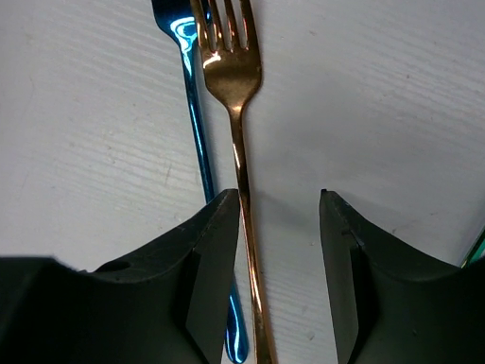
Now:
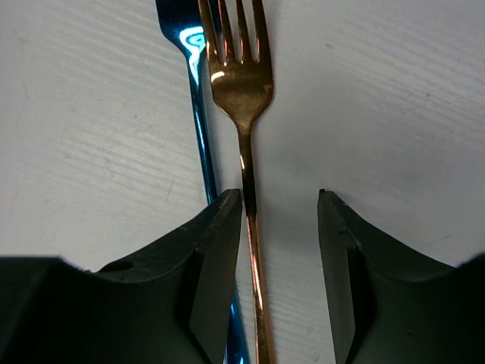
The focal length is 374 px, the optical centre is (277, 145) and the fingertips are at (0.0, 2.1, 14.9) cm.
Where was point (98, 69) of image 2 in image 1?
[99, 61]
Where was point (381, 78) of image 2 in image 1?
[363, 63]
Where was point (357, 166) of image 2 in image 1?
[344, 148]
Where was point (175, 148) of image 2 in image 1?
[171, 134]
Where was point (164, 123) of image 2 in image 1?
[160, 110]
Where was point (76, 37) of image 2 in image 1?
[77, 31]
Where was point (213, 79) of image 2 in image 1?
[205, 67]
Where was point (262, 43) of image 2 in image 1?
[249, 32]
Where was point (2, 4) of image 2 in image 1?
[9, 2]
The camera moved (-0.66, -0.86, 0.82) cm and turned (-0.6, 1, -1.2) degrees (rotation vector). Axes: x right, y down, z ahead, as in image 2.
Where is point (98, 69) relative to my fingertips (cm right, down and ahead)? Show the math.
Same point in image 1: (99, 61)
Lens distortion: small
Corrected for the turn = (99, 61) rotated by (0.6, -1, 1.2) degrees = (92, 52)
Parallax in y = 52 − 69 = -17 px
Pixels from centre = 52 − 145 = -93 px
Depth = (focal length × move down − pixels from centre × move ahead) / parallax = (374 × (-0.86) − (-93) × 0.82) / (-17) = (-321.64 − (-76.26)) / (-17) = -245.38 / (-17) = 14.4 cm
Right of the camera = (x − centre x) × depth / focal length = (98 − 277) × 14.4 / 374 = -6.9 cm
Down from the camera = (y − centre y) × depth / focal length = (69 − 145) × 14.4 / 374 = -2.9 cm
Offset = (right, down, depth) − fingertips = (-6.9, -2.9, 14.4) − (0.0, 2.1, 14.9) = (-6.9, -5.0, -0.5) cm
Is that point where the fingertips would close? no
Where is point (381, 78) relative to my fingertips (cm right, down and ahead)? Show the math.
Same point in image 1: (363, 63)
Lens distortion: small
Corrected for the turn = (363, 63) rotated by (0.6, -1, 1.2) degrees = (358, 61)
Parallax in x = 358 − 381 = -23 px
Pixels from centre = 358 − 277 = 81 px
Depth = (focal length × move right − pixels from centre × move ahead) / parallax = (374 × (-0.66) − 81 × 0.82) / (-23) = (-246.84 − 66.42) / (-23) = -313.26 / (-23) = 13.6 cm
Right of the camera = (x − centre x) × depth / focal length = (381 − 277) × 13.6 / 374 = 3.8 cm
Down from the camera = (y − centre y) × depth / focal length = (78 − 145) × 13.6 / 374 = -2.4 cm
Offset = (right, down, depth) − fingertips = (3.8, -2.4, 13.6) − (0.0, 2.1, 14.9) = (3.8, -4.5, -1.3) cm
Is that point where the fingertips would close? no
